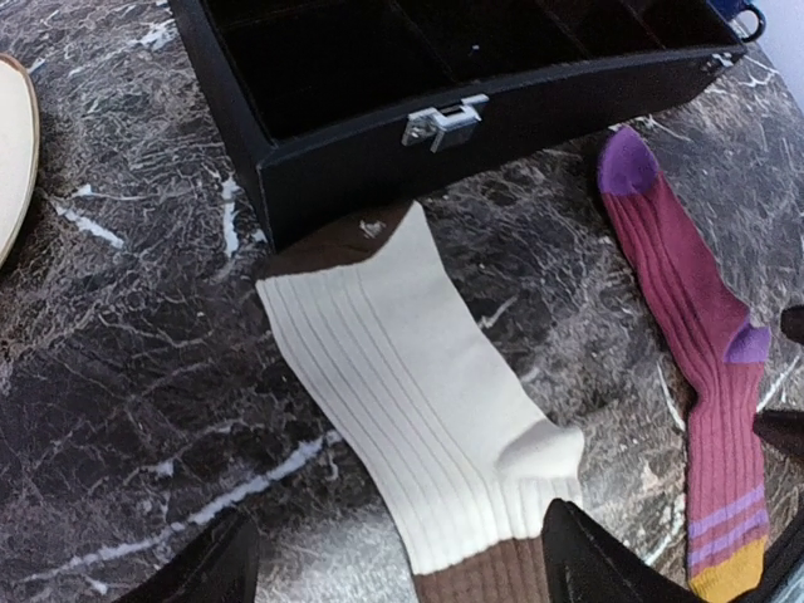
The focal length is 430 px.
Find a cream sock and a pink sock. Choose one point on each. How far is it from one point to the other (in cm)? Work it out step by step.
Cream sock: pixel (467, 464), depth ≈ 17.3 cm
Pink sock: pixel (719, 351), depth ≈ 21.2 cm
Difference across the image ≈ 17.4 cm
Depth difference = 21.2 - 17.3 = 3.9 cm
Total distance = √(difference across the image² + depth difference²) = √(17.4² + 3.9²) = 17.8 cm
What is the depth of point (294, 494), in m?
0.16
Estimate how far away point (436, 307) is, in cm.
18.9
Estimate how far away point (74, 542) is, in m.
0.14
